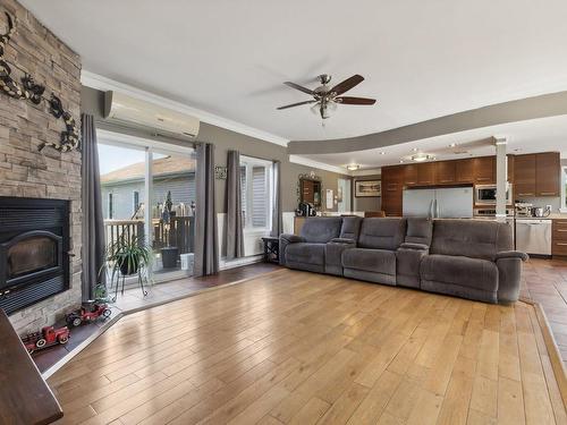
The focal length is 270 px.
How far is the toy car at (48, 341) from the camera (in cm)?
208.0
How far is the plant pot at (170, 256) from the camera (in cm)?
427.3
